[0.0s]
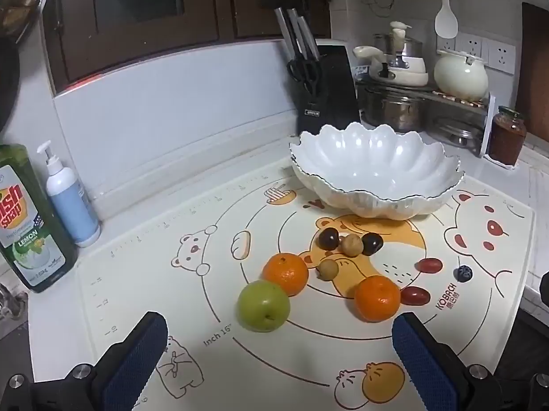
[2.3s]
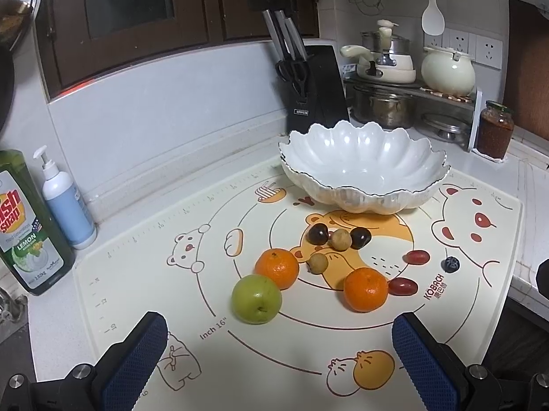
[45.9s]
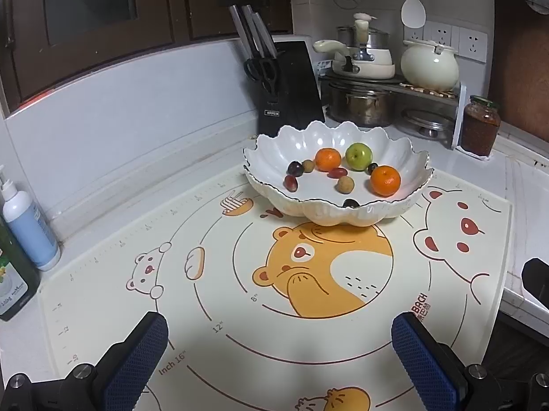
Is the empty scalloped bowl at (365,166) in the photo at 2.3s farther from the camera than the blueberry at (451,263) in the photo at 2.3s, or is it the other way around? The empty scalloped bowl
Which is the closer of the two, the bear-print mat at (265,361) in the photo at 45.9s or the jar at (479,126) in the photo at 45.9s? The bear-print mat
